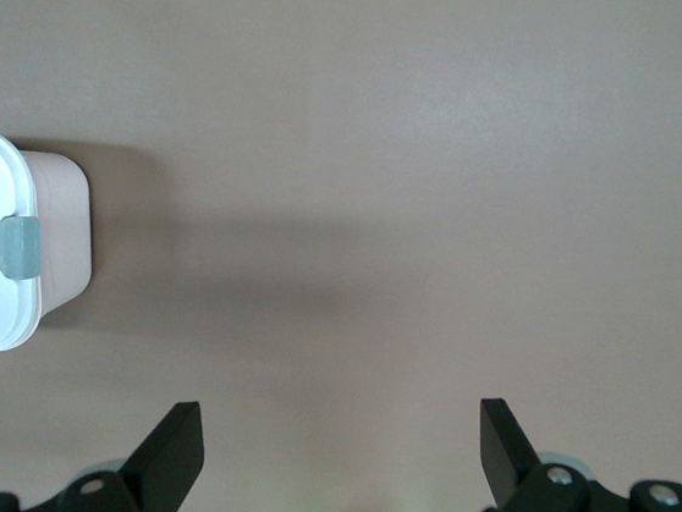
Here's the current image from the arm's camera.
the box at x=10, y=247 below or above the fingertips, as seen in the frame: above
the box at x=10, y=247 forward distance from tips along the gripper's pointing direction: 252 mm
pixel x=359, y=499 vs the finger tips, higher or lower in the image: lower
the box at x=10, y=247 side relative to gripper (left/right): left
